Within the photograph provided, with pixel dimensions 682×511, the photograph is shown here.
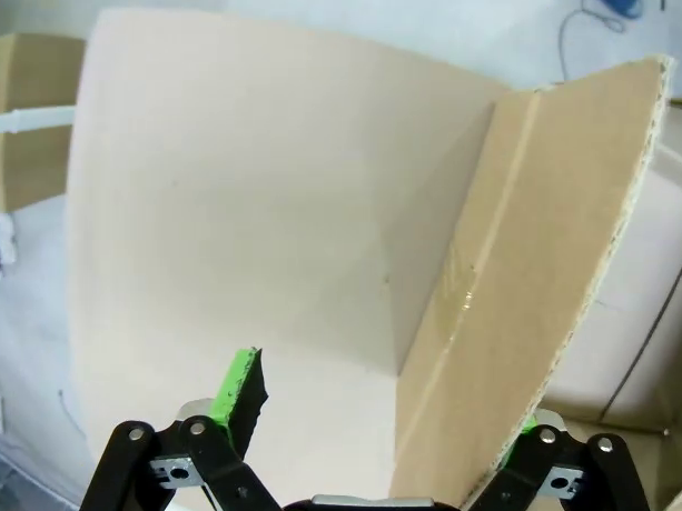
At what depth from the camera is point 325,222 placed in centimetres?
31.4

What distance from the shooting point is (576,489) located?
8.8 centimetres

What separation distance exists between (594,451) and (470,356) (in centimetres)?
7.8

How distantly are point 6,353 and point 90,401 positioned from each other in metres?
1.992

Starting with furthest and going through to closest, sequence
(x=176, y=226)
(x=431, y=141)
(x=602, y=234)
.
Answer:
(x=176, y=226), (x=431, y=141), (x=602, y=234)

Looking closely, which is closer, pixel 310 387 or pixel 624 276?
pixel 624 276

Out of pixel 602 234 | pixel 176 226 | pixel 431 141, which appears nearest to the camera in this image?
pixel 602 234

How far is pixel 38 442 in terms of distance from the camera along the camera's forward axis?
1839mm

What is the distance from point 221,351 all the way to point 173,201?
148 mm

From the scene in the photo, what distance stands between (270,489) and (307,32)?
480 mm

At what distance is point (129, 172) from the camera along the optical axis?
32.2cm

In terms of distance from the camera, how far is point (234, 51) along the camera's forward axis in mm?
280

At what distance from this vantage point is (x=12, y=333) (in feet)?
5.170

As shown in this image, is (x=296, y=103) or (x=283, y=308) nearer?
(x=296, y=103)

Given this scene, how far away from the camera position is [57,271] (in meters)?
1.405

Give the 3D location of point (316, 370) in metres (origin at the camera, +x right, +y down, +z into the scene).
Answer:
(-0.023, 0.106, 0.360)

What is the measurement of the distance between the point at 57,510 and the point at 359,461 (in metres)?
2.895

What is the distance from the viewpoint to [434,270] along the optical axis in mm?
315

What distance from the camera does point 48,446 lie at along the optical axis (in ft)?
5.977

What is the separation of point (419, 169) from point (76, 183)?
0.321 meters

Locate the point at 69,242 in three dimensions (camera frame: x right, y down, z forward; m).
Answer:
(-0.283, -0.015, 0.354)

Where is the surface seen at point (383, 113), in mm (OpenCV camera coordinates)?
(31, -104, 283)

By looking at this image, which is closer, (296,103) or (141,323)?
(296,103)
